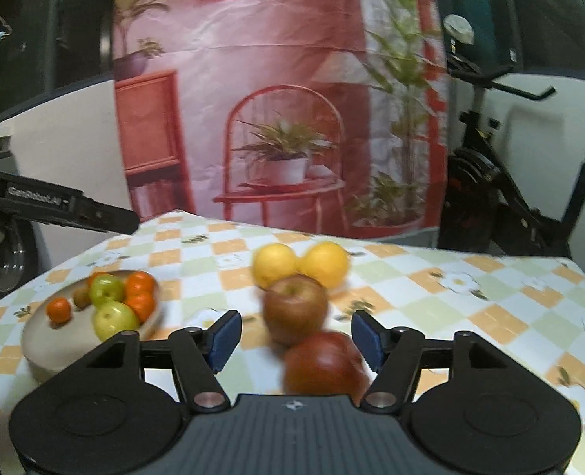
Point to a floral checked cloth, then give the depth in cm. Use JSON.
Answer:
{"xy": [493, 299], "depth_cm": 28.3}

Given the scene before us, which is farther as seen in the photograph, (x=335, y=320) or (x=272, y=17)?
(x=272, y=17)

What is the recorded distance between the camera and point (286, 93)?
2.836ft

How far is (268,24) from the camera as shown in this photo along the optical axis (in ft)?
2.487

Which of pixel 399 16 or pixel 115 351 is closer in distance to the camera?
pixel 115 351

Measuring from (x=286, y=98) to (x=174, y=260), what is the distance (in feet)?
2.205

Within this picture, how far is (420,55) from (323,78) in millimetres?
460

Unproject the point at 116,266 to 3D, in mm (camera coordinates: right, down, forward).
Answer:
(-297, 47, 425)

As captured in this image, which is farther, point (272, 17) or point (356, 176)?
point (356, 176)

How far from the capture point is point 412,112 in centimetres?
101.4

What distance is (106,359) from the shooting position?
0.227ft

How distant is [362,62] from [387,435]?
1.100 meters

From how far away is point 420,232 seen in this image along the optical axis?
4.047ft

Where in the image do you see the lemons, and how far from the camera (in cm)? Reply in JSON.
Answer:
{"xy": [275, 264], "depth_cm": 31.9}

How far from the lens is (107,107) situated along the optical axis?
93.5 centimetres

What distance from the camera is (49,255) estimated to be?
103.6cm

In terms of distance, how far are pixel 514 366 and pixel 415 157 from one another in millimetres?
1180

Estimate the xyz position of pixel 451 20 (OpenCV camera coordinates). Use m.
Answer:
(0.917, -1.270, 1.155)

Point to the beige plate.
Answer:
(42, 350)

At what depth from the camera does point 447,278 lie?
0.338m
